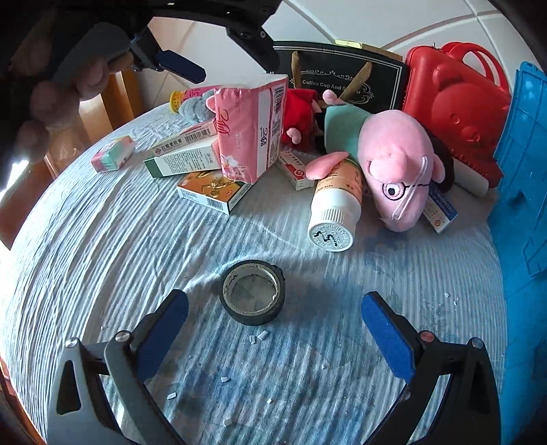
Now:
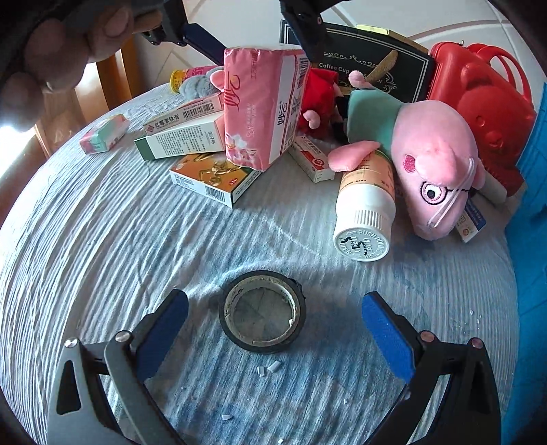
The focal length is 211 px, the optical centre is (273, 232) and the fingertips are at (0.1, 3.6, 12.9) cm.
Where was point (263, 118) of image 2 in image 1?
[249, 142]
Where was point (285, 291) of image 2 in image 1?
[269, 275]
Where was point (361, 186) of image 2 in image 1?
[329, 190]
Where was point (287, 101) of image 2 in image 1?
[267, 126]
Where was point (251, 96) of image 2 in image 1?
[238, 125]
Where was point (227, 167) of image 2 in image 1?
[224, 182]
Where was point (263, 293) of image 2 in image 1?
[253, 278]
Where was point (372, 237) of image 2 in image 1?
[337, 229]
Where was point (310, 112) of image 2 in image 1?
[292, 129]
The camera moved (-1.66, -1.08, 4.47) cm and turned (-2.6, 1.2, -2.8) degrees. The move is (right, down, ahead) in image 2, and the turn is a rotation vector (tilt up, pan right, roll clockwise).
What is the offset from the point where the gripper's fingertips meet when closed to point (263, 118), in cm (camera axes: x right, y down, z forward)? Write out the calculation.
Match in image 1: (249, 142)
Lens distortion: too large to triangulate
Depth by eye ≈ 15.1 cm
Right of the camera ≈ -0.7 cm
Down from the camera ≈ -9.0 cm
From the fingertips = (right, down, depth) − fingertips = (-0.7, -9.0, 15.1) − (0.1, 3.6, 12.9) = (-0.8, -12.6, 2.2) cm
Between the fingers? no
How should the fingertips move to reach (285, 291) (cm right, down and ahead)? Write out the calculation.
Match in image 1: (269, 275)
Lens distortion: small
Corrected for the turn = (269, 275) rotated by (2.6, -1.2, 2.8) degrees = (263, 265)
Parallax in y = 265 − 291 = -26 px
Pixels from centre = 265 − 232 = 33 px
Depth = (focal length × move down − pixels from centre × move ahead) ÷ parallax = (211 × (-1.08) − 33 × 4.47) ÷ (-26) = (-227.88 − 147.51) ÷ (-26) = -375.39 ÷ (-26) = 14.4 cm
Right of the camera ≈ 0.9 cm
Down from the camera ≈ 4.2 cm
From the fingertips = (right, down, depth) − fingertips = (0.9, 4.2, 14.4) − (0.1, 3.6, 12.9) = (0.8, 0.6, 1.5) cm
Between the fingers? maybe
